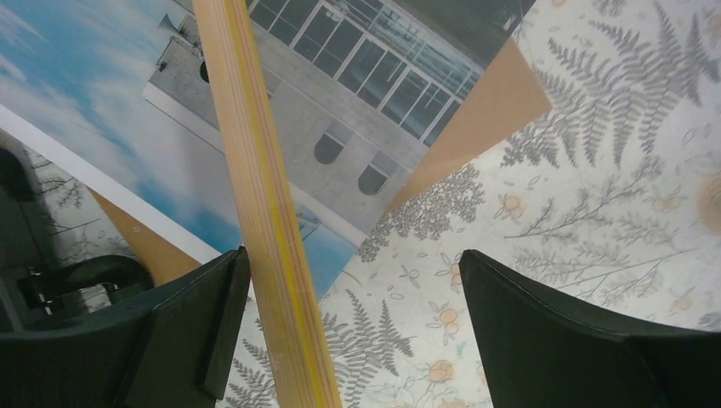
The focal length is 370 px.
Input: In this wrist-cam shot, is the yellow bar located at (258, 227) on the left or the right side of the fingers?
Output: Left.
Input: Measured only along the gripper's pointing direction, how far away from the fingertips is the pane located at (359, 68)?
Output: 15 cm.
